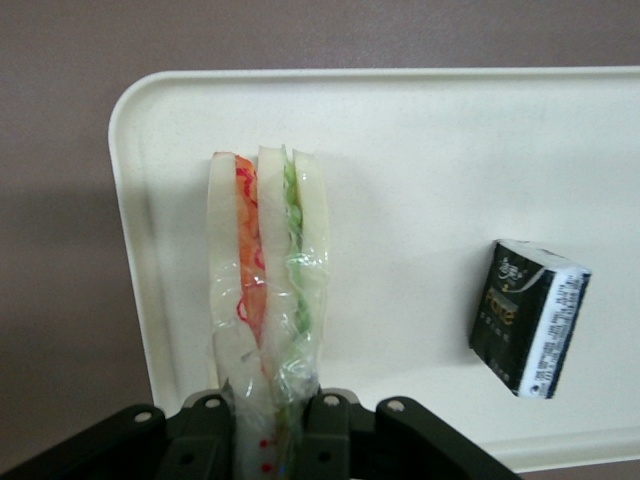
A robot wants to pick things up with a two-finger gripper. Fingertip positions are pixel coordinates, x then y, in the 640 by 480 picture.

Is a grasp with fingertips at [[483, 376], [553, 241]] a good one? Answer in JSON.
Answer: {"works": true}

